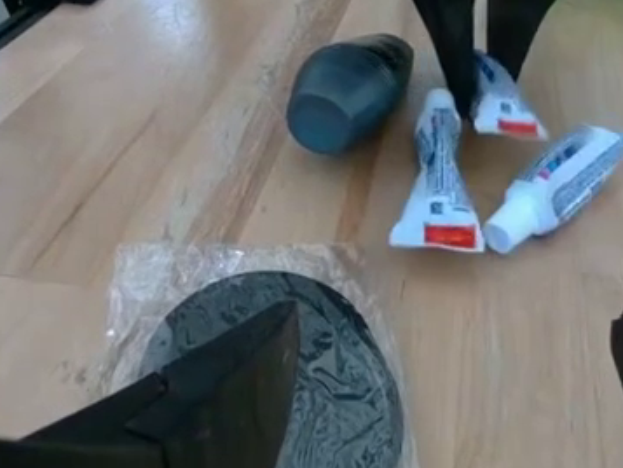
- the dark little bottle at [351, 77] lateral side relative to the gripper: Left.
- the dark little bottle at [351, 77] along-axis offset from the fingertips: 16.0 centimeters.
